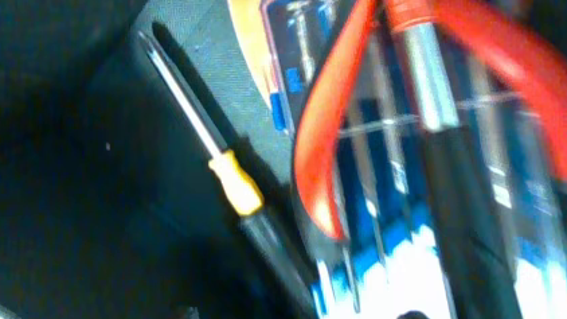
Distance of the spot at pixel x=66, y=100 from the lens? Report lengths in inches. Estimated at 6.3in.
Compute the norm of the vector from the spot at pixel x=493, y=264 to the spot at pixel x=58, y=241. Report lengths in inches. roughly 4.9in
In terms of depth, which comes first from the camera: the spot at pixel x=456, y=232 or the spot at pixel x=321, y=242? The spot at pixel x=456, y=232 is closer.
What's the z-distance of the spot at pixel x=411, y=39 from the camera? Report lengths in inches. It's about 3.8in away.
Tell me if the spot at pixel x=331, y=179 is beyond 2.9in from the camera. (Y/N) Y
Is the distance from the camera to the spot at pixel x=493, y=264 smaller than the distance from the camera to the spot at pixel x=58, y=241? (Y/N) Y
Distance between the spot at pixel x=411, y=39 and the spot at pixel x=321, y=242 please
Report lengths in inches. Best guess: 2.3in.
Length of the straight line joining the spot at pixel x=456, y=232 and the spot at pixel x=66, y=100? Report lengths in inches. Estimated: 5.5in.
